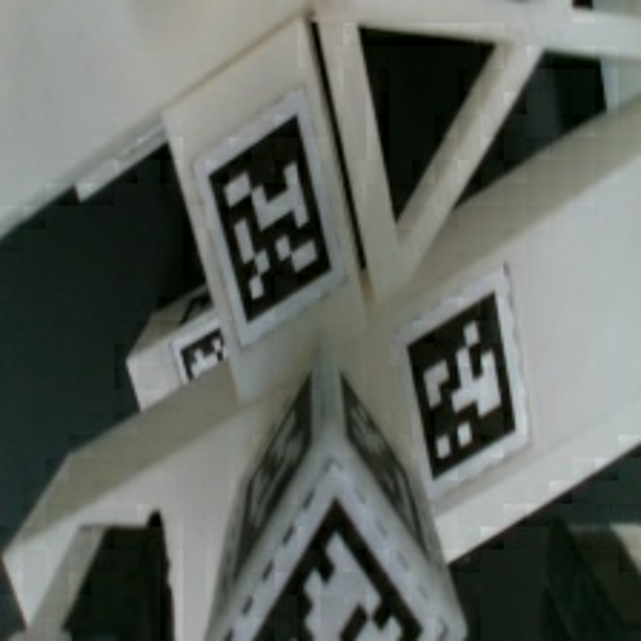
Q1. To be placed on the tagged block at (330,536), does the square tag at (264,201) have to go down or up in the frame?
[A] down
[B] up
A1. [A] down

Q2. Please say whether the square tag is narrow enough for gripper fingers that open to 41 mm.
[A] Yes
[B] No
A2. [A] Yes

